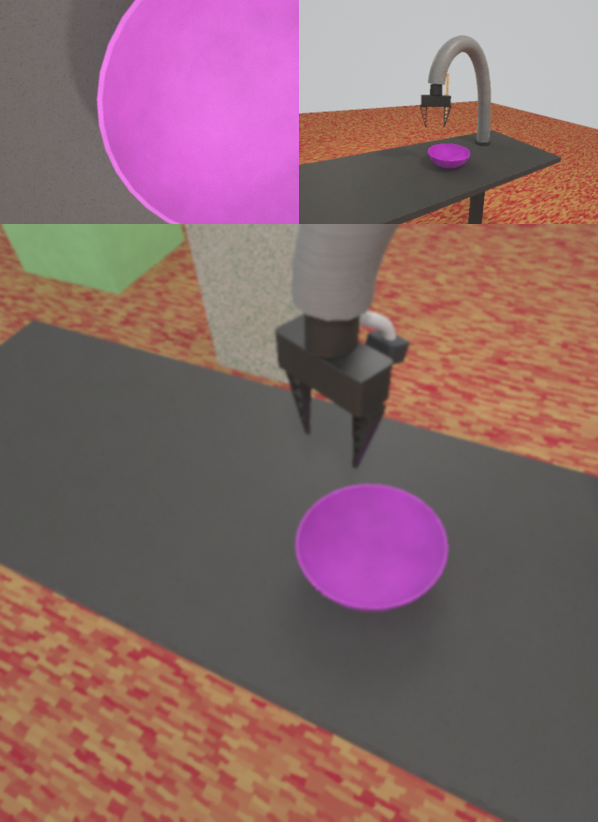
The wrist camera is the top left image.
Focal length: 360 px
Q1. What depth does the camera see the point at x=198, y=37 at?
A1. 26.4 cm

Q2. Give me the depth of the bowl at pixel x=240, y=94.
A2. 27.9 cm

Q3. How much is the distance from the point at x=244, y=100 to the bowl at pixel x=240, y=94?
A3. 0.5 cm

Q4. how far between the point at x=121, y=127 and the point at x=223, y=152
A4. 9.2 cm

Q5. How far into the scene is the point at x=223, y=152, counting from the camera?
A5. 29.1 cm

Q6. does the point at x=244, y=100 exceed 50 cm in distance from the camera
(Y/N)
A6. N

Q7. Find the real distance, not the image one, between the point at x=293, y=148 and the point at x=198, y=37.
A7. 11.4 cm

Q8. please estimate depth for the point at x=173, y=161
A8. 27.8 cm

